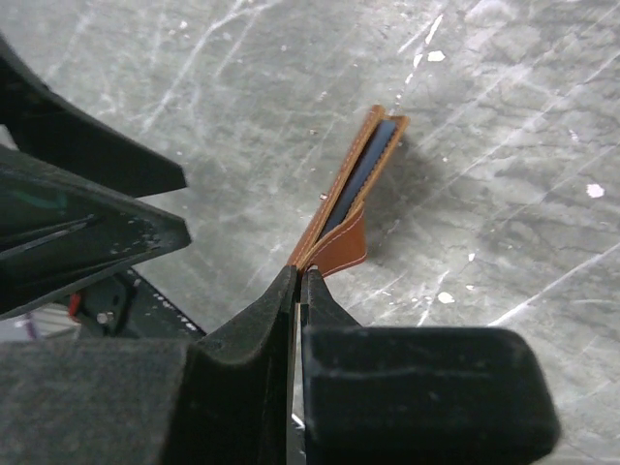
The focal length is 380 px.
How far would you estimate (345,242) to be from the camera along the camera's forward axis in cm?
15.8

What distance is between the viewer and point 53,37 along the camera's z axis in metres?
0.380

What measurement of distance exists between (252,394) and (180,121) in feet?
0.987

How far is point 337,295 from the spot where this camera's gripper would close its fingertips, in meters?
0.113

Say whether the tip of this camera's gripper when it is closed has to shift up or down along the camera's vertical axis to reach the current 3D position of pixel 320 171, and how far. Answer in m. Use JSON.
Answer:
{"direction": "up", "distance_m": 0.056}

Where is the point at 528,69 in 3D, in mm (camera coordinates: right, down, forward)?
(112, -85, 200)

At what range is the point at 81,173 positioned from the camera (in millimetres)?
207

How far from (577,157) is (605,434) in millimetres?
143

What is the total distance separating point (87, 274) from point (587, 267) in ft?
0.771

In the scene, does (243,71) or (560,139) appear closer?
(560,139)

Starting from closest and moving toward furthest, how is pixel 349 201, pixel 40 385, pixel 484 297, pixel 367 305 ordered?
pixel 40 385, pixel 349 201, pixel 484 297, pixel 367 305

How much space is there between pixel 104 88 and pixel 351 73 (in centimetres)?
24.6

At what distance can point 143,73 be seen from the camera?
0.327 metres

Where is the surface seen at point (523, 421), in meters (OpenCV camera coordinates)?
(0.016, 0.015, 0.029)

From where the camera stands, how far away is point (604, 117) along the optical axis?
7.37 inches

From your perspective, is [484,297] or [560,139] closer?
[560,139]

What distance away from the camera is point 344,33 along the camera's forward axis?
24.4 centimetres

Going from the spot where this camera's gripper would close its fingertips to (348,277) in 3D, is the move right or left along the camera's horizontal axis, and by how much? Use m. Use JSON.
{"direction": "right", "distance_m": 0.024}

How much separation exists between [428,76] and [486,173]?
67 mm

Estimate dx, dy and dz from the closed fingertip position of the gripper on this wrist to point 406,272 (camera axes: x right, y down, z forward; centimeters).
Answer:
(5.8, 1.0, 8.6)

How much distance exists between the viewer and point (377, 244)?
0.797 ft

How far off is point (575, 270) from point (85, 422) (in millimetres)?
226

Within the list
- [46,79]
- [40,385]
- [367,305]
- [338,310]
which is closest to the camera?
[40,385]

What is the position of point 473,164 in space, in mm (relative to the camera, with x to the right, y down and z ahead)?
(88, -37, 215)

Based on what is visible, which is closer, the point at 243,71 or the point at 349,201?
the point at 349,201

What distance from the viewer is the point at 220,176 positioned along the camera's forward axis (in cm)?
29.6

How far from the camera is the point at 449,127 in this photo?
22.0 centimetres
